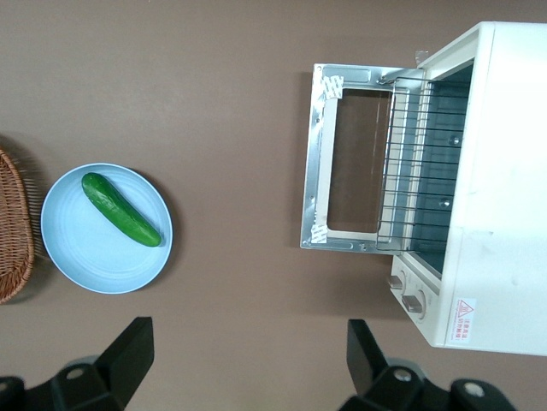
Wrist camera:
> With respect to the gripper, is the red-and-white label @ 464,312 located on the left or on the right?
Right
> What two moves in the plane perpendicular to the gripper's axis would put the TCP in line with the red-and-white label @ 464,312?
22.1 cm right, 9.4 cm down
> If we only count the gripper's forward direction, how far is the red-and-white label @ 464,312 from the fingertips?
About 20.6 cm
